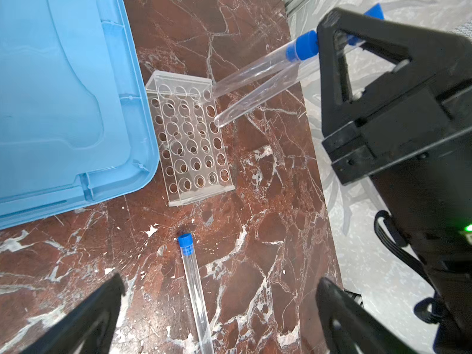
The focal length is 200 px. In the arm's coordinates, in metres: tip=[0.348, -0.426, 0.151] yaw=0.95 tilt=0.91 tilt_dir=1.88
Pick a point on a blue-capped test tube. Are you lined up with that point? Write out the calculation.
Blue-capped test tube: pixel (184, 240)
Going straight down, the gripper lands at: (131, 256)
Offset right in the image ≈ 0.052 m
Offset up in the image ≈ 0.013 m
Image right, in the arm's axes = (cos(yaw), sin(yaw)) = (cos(0.95), sin(0.95)) = (0.582, 0.813)
Image up, in the arm's axes = (-sin(yaw), cos(yaw)) = (-0.813, 0.582)
Move = offset right * image right + offset up * image up = 0.052 * (0.582, 0.813) + 0.013 * (-0.813, 0.582) = (0.020, 0.050) m
New position = tip + move = (0.348, -0.426) + (0.020, 0.050) = (0.368, -0.376) m
Length of the move = sqrt(0.020^2 + 0.050^2) = 0.054 m
Lined up (within 0.02 m)? 0.054 >= 0.02, so no
